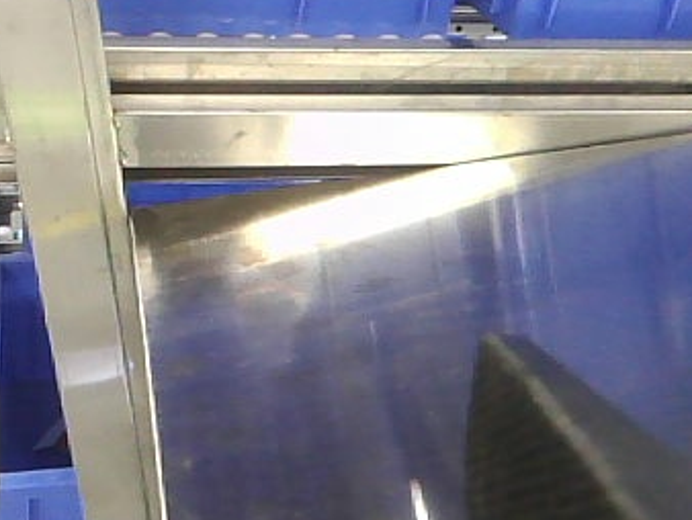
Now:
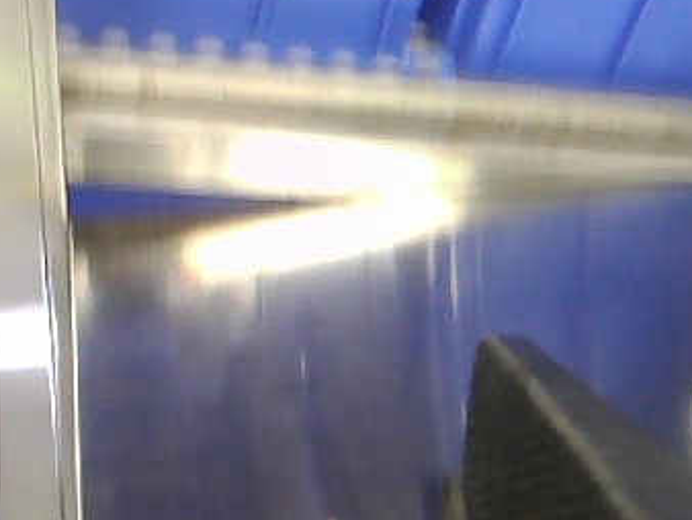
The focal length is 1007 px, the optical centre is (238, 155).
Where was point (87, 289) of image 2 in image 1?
[151, 273]
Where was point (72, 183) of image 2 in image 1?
[129, 176]
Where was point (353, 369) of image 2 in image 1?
[424, 329]
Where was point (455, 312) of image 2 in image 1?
[524, 270]
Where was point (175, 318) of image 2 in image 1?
[240, 295]
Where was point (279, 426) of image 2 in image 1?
[354, 388]
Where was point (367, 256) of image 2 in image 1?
[429, 222]
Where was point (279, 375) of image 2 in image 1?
[349, 340]
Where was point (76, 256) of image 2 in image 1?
[138, 244]
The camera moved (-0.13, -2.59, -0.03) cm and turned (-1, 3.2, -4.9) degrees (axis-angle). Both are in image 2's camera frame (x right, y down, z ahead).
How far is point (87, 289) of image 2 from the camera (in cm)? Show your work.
In image 1: (151, 273)
Lens distortion: small
Corrected for the turn = (151, 273) rotated by (1, -3.2, 4.9) degrees = (85, 246)
Parallax in y = 246 - 289 = -43 px
Pixels from centre = 246 - 155 = 91 px
Depth = (focal length * move down - pixels from centre * move ahead) / parallax = (1007 * (-2.59) - 91 * (-0.03)) / (-43) = (-2608.13 - (-2.73)) / (-43) = -2605.4 / (-43) = 60.6 cm
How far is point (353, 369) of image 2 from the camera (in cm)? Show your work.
In image 1: (424, 329)
Lens distortion: small
Corrected for the turn = (424, 329) rotated by (1, -3.2, 4.9) degrees = (351, 322)
Parallax in y = 322 - 369 = -47 px
Pixels from centre = 322 - 155 = 167 px
Depth = (focal length * move down - pixels from centre * move ahead) / parallax = (1007 * (-2.59) - 167 * (-0.03)) / (-47) = (-2608.13 - (-5.01)) / (-47) = -2603.12 / (-47) = 55.4 cm
